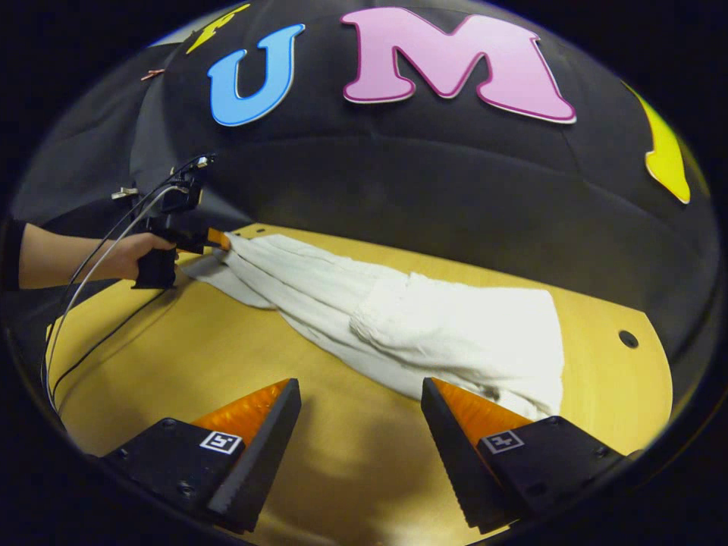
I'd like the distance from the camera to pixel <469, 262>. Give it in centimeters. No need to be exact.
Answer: 40 centimeters.
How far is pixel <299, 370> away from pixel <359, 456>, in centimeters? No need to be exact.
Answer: 12 centimeters.
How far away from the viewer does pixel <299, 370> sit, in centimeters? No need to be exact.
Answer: 23 centimeters.
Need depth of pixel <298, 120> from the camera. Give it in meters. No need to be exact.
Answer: 0.35 meters.
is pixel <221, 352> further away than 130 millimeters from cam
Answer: Yes.
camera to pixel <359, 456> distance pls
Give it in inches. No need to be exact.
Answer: 5 inches.
